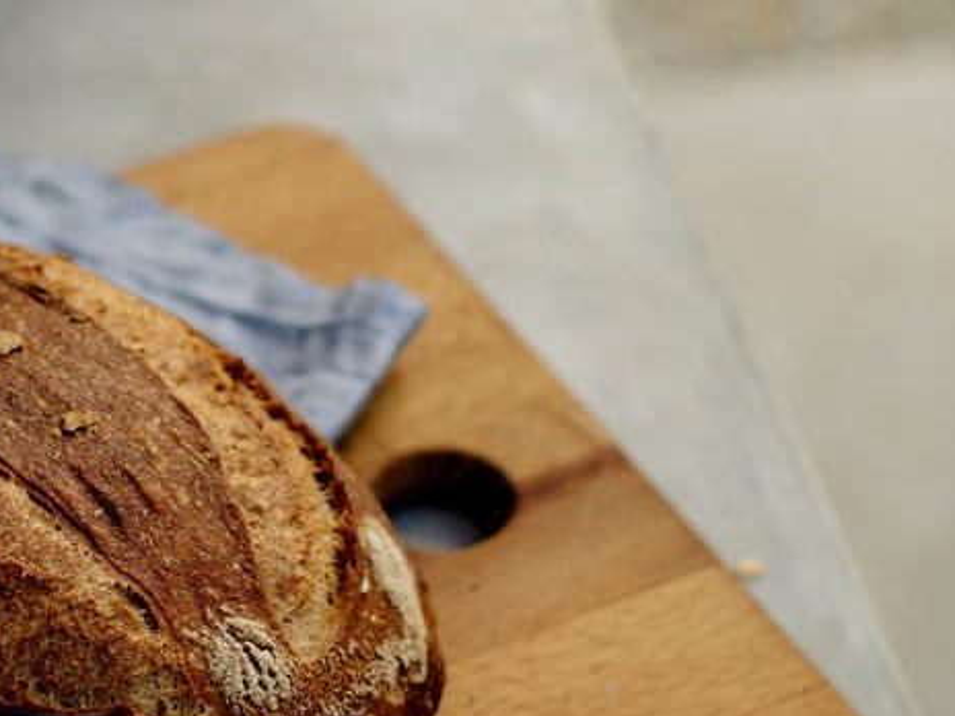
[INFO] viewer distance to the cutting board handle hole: 69 cm.
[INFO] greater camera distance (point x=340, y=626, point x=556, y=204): Point x=556, y=204.
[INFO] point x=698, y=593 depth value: 64 cm.
